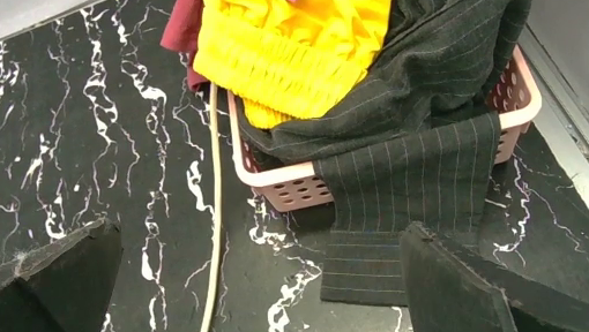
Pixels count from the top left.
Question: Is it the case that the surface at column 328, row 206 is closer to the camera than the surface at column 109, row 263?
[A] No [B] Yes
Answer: [A] No

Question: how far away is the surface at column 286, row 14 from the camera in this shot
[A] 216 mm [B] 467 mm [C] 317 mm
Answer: [C] 317 mm

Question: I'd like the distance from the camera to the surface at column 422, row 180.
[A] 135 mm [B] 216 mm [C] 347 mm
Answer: [C] 347 mm

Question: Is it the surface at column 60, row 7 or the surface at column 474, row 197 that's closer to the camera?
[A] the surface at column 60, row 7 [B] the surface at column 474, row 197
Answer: [B] the surface at column 474, row 197

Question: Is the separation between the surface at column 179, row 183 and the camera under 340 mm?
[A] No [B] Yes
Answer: [A] No

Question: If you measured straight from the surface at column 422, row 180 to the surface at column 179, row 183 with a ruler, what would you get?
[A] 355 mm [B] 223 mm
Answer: [B] 223 mm

